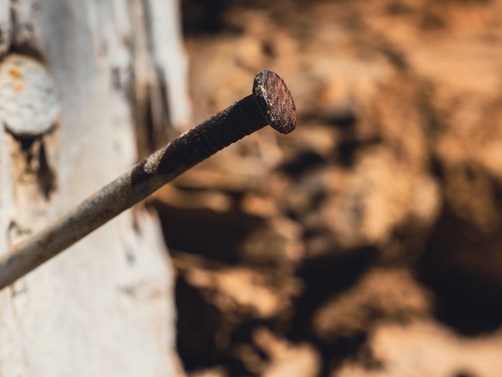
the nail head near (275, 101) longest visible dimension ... 10 millimeters.
